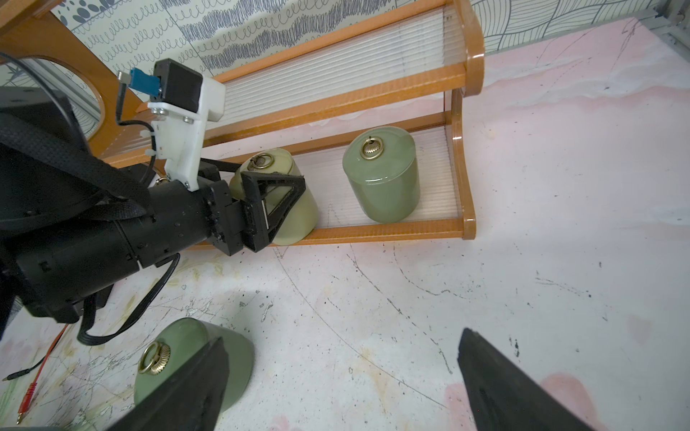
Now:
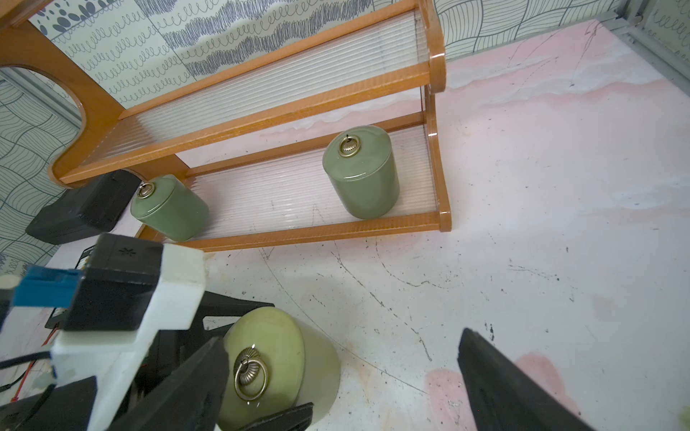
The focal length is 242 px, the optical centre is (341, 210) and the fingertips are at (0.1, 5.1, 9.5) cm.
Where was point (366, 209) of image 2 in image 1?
[386, 213]
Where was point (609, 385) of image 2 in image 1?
[647, 413]
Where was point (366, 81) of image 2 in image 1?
[395, 82]
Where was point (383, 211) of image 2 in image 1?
[403, 215]
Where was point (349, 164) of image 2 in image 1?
[371, 167]
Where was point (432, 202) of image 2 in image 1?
[454, 207]
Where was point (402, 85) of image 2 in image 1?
[434, 87]
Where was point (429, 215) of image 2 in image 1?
[452, 221]
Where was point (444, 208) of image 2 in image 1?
[469, 215]
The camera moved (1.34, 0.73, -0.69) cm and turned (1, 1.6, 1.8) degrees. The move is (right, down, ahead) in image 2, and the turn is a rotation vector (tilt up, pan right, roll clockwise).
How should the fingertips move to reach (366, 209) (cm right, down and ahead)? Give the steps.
Match in image 1: (386, 213)
Lens distortion: small
With the camera's turn undone = (386, 213) rotated by (-1, -1.6, -1.8) degrees = (379, 216)
Disparity in x = 379 − 366 = 13 px
Pixels from centre = 379 − 341 = 38 px
Depth = (focal length × move right − pixels from centre × move ahead) / disparity = (242 × 1.34 − 38 × (-0.69)) / 13 = (324.28 − (-26.22)) / 13 = 350.5 / 13 = 27.0 cm
Right of the camera = (x − centre x) × depth / focal length = (366 − 341) × 27.0 / 242 = 2.8 cm
Down from the camera = (y − centre y) × depth / focal length = (209 − 210) × 27.0 / 242 = -0.1 cm
From the fingertips = (right, down, depth) − fingertips = (2.8, -0.1, 27.0) − (0.1, 5.1, 9.5) = (2.7, -5.2, 17.5) cm
If I closed now, would that point be between the fingertips? no
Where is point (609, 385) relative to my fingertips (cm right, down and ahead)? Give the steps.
Match in image 1: (647, 413)
Lens distortion: small
With the camera's turn undone = (647, 413) rotated by (-1, -1.6, -1.8) degrees = (640, 404)
Disparity in x = 640 − 609 = 31 px
Pixels from centre = 640 − 341 = 299 px
Depth = (focal length × move right − pixels from centre × move ahead) / disparity = (242 × 1.34 − 299 × (-0.69)) / 31 = (324.28 − (-206.31)) / 31 = 530.59 / 31 = 17.1 cm
Right of the camera ≈ 19.0 cm
Down from the camera ≈ 11.6 cm
From the fingertips = (right, down, depth) − fingertips = (19.0, 11.6, 17.1) − (0.1, 5.1, 9.5) = (18.9, 6.5, 7.6) cm
If I closed now, would that point be between the fingertips? no
